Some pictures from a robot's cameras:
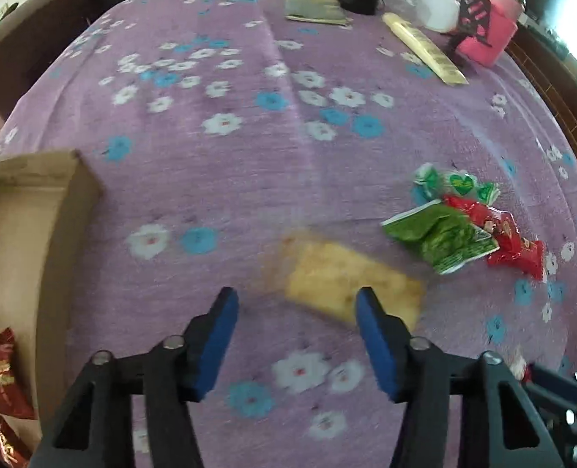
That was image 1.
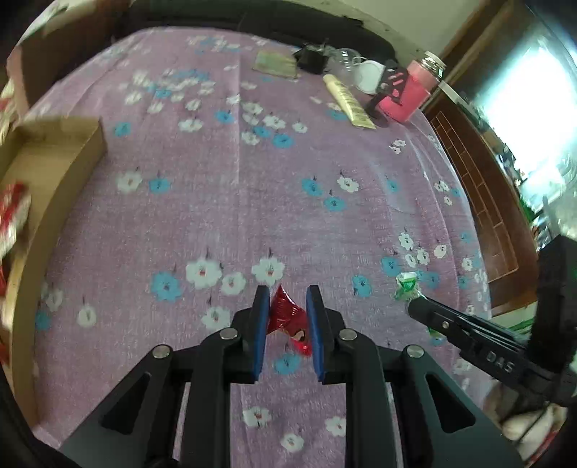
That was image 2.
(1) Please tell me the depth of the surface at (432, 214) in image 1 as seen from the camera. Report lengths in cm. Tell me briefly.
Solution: 13.0 centimeters, roughly.
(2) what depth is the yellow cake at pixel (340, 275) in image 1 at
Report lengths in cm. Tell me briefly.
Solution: Approximately 13.3 centimeters.
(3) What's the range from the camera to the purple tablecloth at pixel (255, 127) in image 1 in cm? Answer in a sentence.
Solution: That's 16.5 centimeters.
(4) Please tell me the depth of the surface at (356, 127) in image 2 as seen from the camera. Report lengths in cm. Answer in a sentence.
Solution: It's about 30.6 centimeters away.
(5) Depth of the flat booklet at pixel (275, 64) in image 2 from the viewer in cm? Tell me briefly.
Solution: Looks like 32.4 centimeters.
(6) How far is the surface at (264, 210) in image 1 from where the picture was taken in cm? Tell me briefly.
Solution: Looks like 14.6 centimeters.
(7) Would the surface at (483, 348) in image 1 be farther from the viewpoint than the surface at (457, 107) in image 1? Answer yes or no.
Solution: No.
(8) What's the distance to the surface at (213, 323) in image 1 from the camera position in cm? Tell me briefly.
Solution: Looks like 9.0 centimeters.
